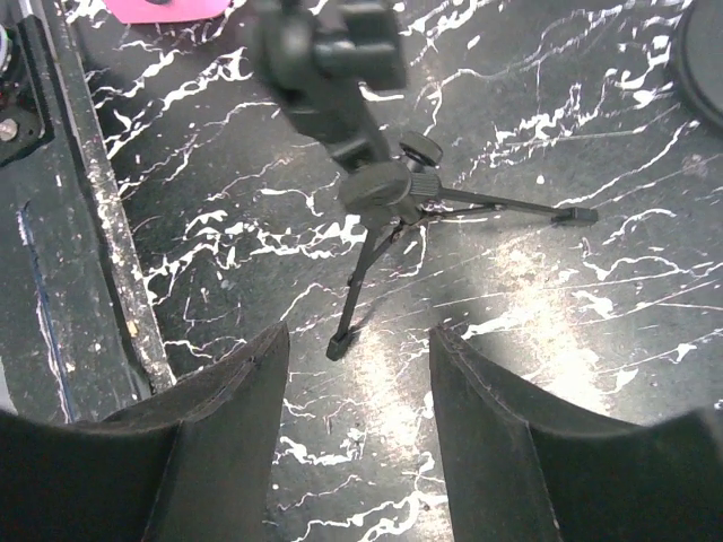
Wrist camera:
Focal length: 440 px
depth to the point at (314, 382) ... 11.7 inches.
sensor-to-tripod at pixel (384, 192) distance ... 5.8 inches.
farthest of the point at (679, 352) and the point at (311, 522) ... The point at (311, 522).
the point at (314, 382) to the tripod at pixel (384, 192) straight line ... 7.3 inches.
